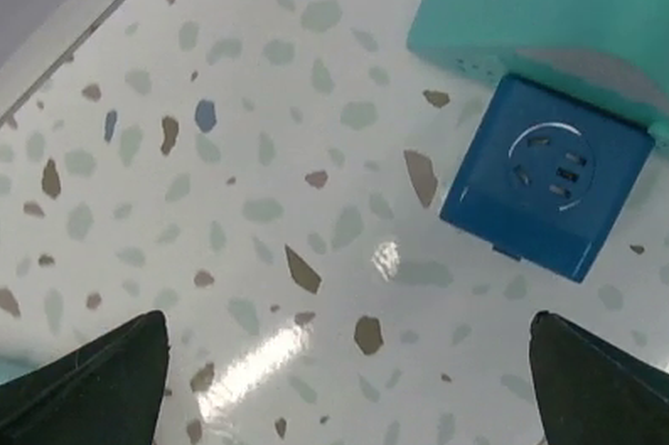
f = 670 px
From the wrist camera, does the dark blue plug at (551, 166) show up left or right of the gripper?
[1] right
[2] left
=> 1
Gripper needs to go left or right to reach the teal socket block at (619, 26)?
[1] left
[2] right
=> 2
How far ahead of your fingertips is the dark blue plug at (551, 166), counting only the way the gripper faces?
[1] 5.8 cm
[2] 2.2 cm
[3] 9.5 cm
[4] 3.5 cm
=> 3
How far past the fingertips, in the pointing direction, is the teal socket block at (619, 26)?
[1] 3.5 cm
[2] 1.7 cm
[3] 7.3 cm
=> 3
